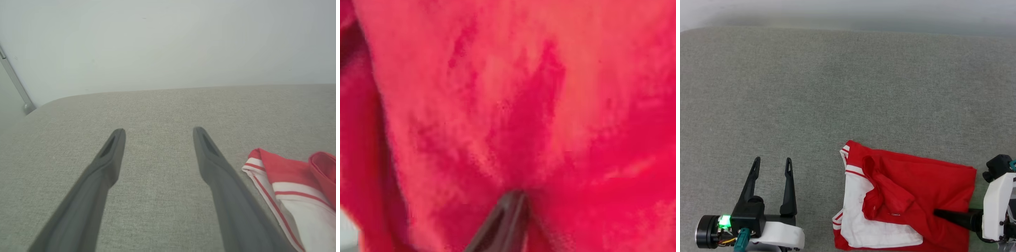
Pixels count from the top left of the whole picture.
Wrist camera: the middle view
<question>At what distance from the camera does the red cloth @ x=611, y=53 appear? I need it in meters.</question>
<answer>0.085 meters</answer>
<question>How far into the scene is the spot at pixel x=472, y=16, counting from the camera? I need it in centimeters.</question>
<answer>11.5 centimeters</answer>
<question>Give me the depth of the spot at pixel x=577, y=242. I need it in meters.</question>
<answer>0.094 meters</answer>
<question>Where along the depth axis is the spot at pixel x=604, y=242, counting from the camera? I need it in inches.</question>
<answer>3.4 inches</answer>
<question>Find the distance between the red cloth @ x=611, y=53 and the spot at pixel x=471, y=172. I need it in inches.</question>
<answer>2.2 inches</answer>
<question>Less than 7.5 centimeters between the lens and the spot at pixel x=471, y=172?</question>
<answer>Nope</answer>
